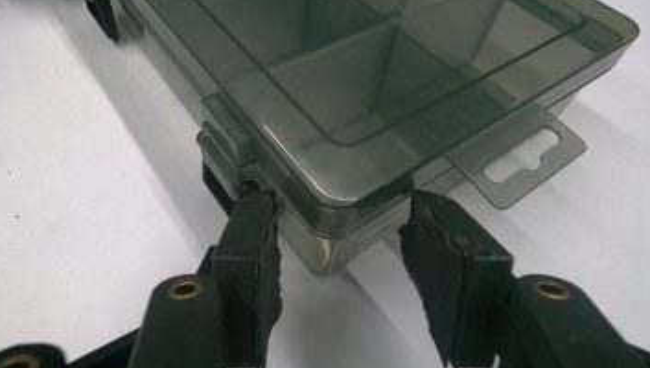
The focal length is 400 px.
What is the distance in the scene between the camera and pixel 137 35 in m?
0.168

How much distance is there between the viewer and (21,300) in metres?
0.111

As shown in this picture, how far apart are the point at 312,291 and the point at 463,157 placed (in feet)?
0.192

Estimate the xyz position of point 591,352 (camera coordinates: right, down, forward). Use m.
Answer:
(0.034, 0.022, 0.052)

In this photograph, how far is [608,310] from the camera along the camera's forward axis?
0.129m

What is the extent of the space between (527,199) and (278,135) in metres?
0.107

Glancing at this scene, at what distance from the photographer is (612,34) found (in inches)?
5.49

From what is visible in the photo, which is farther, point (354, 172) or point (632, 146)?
point (632, 146)

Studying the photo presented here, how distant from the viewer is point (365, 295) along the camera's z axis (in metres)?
0.123

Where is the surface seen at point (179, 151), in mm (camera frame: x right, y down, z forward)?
(-55, -12, 148)

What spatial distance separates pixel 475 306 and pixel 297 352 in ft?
0.199

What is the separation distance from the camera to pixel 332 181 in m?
0.086

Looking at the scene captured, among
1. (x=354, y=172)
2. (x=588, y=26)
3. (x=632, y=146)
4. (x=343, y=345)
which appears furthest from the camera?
(x=632, y=146)

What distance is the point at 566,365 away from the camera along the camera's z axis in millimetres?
50

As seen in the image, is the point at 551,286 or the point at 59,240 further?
the point at 59,240

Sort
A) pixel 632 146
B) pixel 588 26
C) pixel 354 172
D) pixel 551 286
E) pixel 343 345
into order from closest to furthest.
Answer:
pixel 551 286 < pixel 354 172 < pixel 343 345 < pixel 588 26 < pixel 632 146

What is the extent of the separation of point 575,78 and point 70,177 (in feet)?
0.558

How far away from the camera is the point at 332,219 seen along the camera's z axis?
0.080m

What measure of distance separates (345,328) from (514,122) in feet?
0.253

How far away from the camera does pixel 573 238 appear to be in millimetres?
144

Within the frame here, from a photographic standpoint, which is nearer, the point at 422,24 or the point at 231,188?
the point at 231,188

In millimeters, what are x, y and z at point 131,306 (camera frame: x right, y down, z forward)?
(-56, 36, 113)
